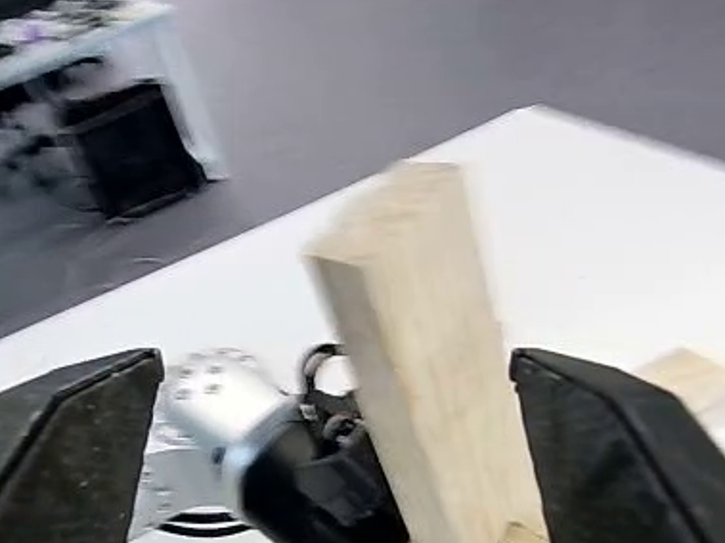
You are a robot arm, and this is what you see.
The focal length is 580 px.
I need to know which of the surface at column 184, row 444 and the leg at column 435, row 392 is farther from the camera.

the surface at column 184, row 444

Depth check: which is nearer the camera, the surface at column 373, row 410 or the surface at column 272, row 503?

the surface at column 373, row 410

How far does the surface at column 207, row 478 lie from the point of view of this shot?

about 22.6 cm

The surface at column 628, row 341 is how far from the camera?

about 38.7 cm

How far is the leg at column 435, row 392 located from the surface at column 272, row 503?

about 10.9 cm

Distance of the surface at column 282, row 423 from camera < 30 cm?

yes

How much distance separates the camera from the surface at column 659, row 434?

about 6.4 cm

